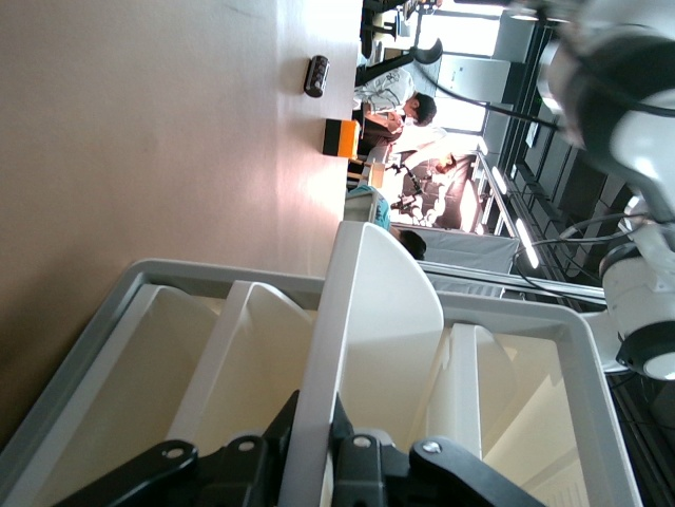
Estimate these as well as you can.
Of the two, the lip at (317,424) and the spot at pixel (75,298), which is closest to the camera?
lip at (317,424)
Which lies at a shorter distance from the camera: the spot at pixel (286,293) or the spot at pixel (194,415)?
spot at pixel (194,415)
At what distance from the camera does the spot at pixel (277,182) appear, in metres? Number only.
0.594
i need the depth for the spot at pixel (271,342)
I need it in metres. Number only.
0.262
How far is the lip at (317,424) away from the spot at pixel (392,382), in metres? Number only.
0.105
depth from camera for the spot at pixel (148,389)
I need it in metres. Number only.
0.251
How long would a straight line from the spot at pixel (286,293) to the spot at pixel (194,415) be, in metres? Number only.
0.096
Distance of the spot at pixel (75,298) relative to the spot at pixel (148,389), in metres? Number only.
0.069
